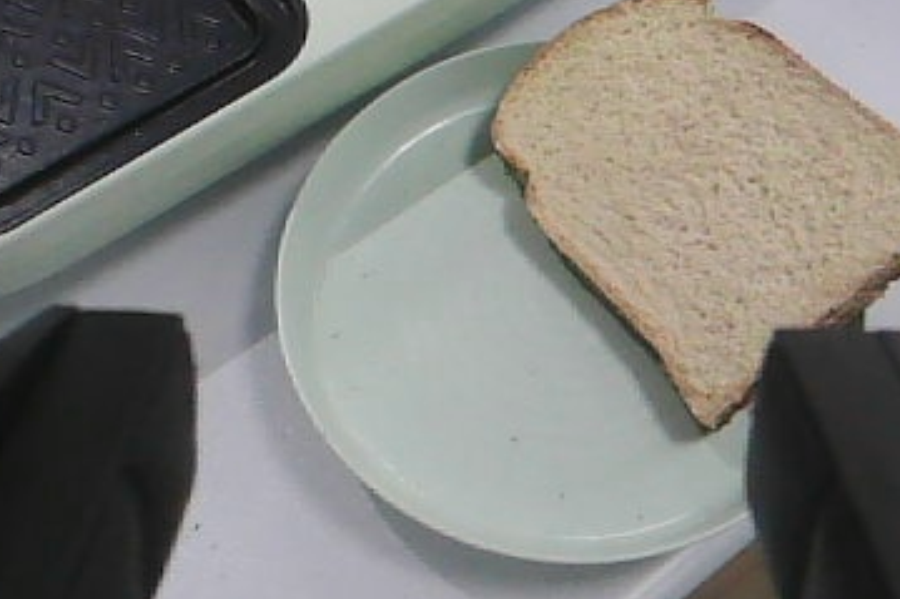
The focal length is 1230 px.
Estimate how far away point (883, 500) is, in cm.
8.6
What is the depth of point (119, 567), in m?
0.090
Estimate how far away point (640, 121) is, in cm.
41.2
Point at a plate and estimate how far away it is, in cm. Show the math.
Position in the image: (465, 374)
Endpoints: (357, 116), (610, 560)
Size in the image = √((610 - 357)² + (560 - 116)²) = 511 px
Actual size ≈ 16.7 cm
Distance from the camera = focal length × actual size / size in the image = 1230 × 16.7 / 511 = 40.2 cm
